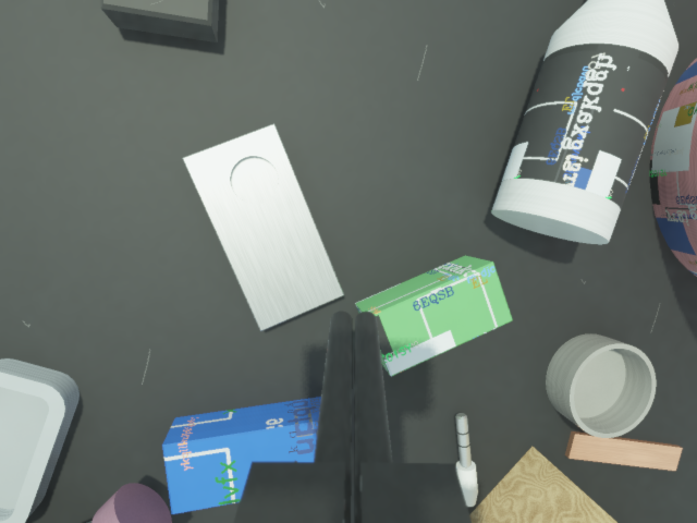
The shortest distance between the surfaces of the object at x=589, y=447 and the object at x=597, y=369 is 8 mm.
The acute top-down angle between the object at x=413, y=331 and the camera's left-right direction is 22 degrees.
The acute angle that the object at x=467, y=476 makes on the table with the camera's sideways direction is 83 degrees.
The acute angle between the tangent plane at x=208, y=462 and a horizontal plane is 0 degrees.
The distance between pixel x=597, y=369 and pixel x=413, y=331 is 130 mm.
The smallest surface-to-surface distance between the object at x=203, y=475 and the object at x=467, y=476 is 65 mm.
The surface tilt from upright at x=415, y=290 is 1 degree.
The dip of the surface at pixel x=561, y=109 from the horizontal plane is 57 degrees.
